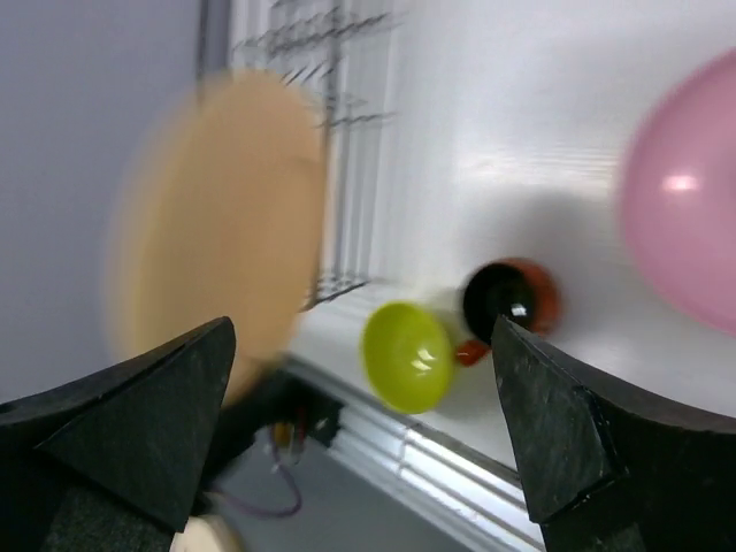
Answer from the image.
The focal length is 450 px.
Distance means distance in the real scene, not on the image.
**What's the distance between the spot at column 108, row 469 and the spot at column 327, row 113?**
56.2 cm.

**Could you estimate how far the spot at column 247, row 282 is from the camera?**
26.4 cm.

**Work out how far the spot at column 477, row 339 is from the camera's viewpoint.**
39.0 cm.

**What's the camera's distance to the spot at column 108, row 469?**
8.1 cm.

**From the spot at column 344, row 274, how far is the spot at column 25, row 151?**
46.1 cm.

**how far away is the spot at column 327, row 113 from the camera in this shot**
58.7 cm.

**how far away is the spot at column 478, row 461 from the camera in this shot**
45.6 cm.

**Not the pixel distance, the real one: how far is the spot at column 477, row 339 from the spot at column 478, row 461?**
15.0 cm.

